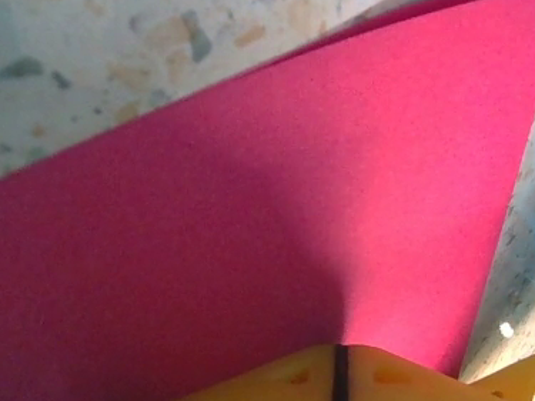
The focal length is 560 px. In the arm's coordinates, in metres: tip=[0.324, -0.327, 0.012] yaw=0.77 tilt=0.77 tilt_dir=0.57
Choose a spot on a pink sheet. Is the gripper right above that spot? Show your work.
Pink sheet: pixel (317, 199)
Where the gripper would land: (331, 366)
Gap right in the image ≈ -0.003 m
Gap up in the image ≈ 0.040 m
Image right, in the arm's axes = (cos(yaw), sin(yaw)) = (cos(0.77), sin(0.77)) = (0.718, 0.696)
Image up, in the arm's axes = (-sin(yaw), cos(yaw)) = (-0.696, 0.718)
Move = gap right × image right + gap up × image up = -0.003 × (0.718, 0.696) + 0.040 × (-0.696, 0.718) = (-0.030, 0.027) m
New position = tip + move = (0.324, -0.327) + (-0.030, 0.027) = (0.294, -0.300) m
Distance to move = √((-0.030)² + 0.027²) = 0.040 m
Lined up (within 0.02 m)? 0.040 ≥ 0.02, so no
